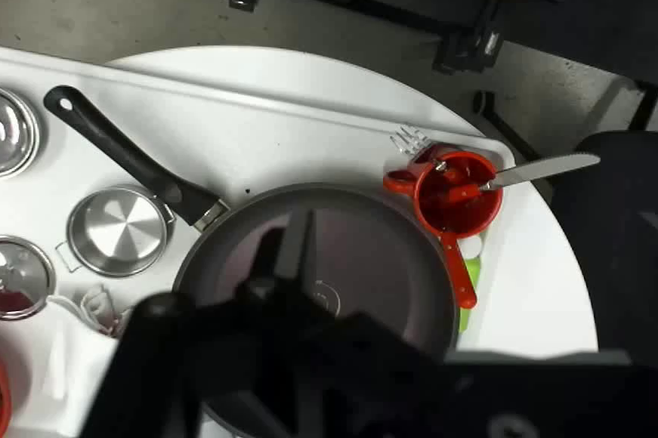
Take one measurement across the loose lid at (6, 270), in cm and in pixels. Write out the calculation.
True span ~ 9.1 cm
Opposite edges: (6, 237), (6, 319)
Span in the image = 319 - 237 = 82 px
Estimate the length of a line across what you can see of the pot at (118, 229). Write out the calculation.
True span ~ 10.5 cm
Opposite edges: (69, 215), (163, 252)
Span in the image = sqrt((163 - 69)**2 + (252 - 215)**2) = 101 px
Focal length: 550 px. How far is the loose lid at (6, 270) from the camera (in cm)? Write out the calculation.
Depth = focal length * true span / span in the image = 550 * 9.1 / 82 = 61.0 cm
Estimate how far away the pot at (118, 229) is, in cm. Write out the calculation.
Depth = focal length * true span / span in the image = 550 * 10.5 / 101 = 57.2 cm
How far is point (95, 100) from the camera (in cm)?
57.2
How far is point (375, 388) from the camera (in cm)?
8.2
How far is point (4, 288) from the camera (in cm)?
60.1
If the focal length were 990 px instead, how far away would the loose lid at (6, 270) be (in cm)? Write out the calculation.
Depth = focal length * true span / span in the image = 990 * 9.1 / 82 = 109.9 cm
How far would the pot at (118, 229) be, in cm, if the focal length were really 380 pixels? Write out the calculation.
Depth = focal length * true span / span in the image = 380 * 10.5 / 101 = 39.5 cm
